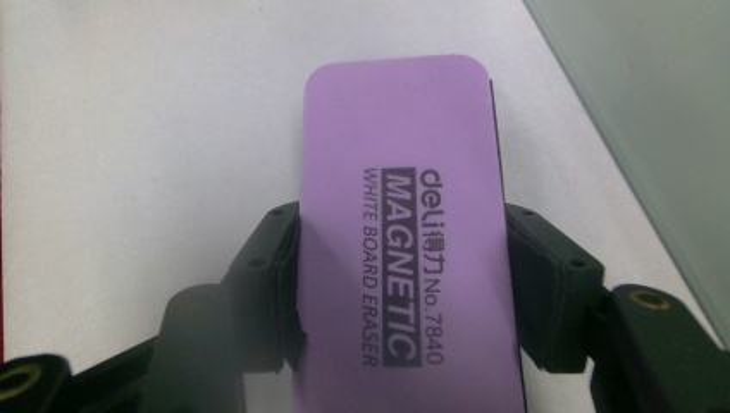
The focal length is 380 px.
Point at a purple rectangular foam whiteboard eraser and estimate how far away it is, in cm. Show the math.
Position in the image: (403, 300)
Opposite edges: (302, 234), (505, 234)
Apparent size = 505 - 302 = 203 px
True size ≈ 4.4 cm
Depth = focal length × true size / apparent size = 380 × 4.4 / 203 = 8.2 cm
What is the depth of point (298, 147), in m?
0.13
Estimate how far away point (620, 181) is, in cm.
12.2
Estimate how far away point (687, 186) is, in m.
0.11
